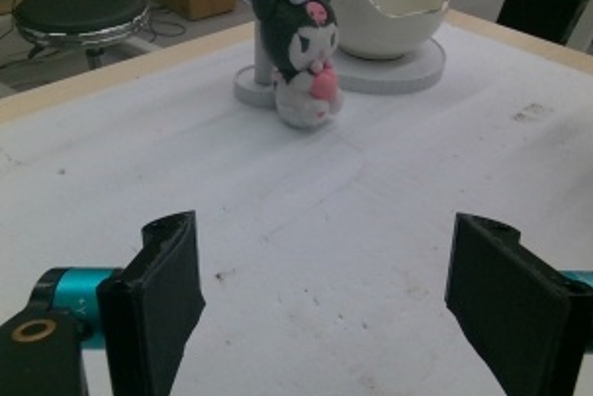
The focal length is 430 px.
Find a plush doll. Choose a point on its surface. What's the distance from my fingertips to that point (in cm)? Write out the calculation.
Where the fingertips would meet: pixel (320, 249), depth ≈ 11.4 cm
Plush doll: pixel (294, 10), depth ≈ 31.3 cm
Ahead = object depth - fingertip depth = 31.3 - 11.4 = 19.9 cm
Right of the fingertips ≈ -0.2 cm
Down from the fingertips ≈ -16.3 cm
Straight-line distance = √(ahead² + right² + down²) = √(19.9² + (-0.2)² + (-16.3)²) = 25.7 cm
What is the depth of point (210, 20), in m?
2.096
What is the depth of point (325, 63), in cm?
34.6
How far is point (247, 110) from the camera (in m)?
0.384
